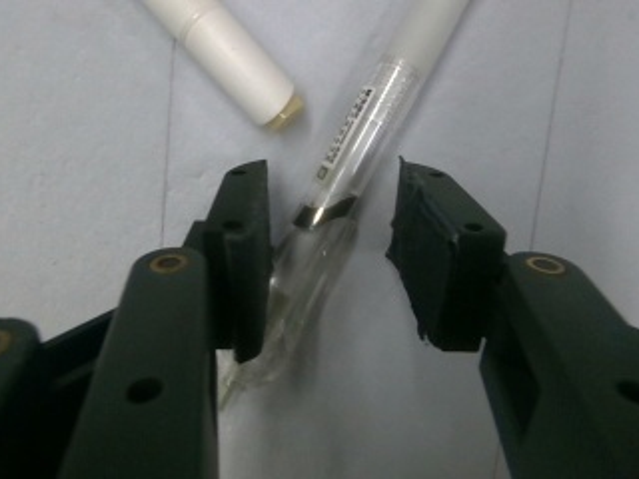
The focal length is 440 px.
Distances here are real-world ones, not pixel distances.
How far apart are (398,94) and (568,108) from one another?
4.3 cm

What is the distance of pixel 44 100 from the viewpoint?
4.19 inches

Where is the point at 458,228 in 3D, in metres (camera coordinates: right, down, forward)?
(0.024, -0.002, 0.075)

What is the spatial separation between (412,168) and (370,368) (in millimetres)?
53

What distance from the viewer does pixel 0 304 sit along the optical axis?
0.373 feet

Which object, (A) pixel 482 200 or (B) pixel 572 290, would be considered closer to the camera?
(B) pixel 572 290

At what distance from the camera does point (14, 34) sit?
0.10 m

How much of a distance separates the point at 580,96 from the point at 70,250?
0.439 ft

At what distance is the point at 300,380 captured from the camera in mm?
117

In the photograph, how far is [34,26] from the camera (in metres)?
0.10

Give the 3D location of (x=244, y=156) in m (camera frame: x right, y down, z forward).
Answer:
(-0.019, -0.021, 0.109)

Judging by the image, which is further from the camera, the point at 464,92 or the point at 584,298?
the point at 464,92

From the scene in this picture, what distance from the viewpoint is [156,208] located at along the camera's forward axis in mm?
110

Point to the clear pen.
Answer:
[350, 140]

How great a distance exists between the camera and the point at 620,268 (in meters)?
0.11

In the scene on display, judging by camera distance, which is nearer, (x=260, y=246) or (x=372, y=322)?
(x=260, y=246)

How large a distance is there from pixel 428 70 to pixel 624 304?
78 millimetres

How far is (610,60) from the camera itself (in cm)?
10.5
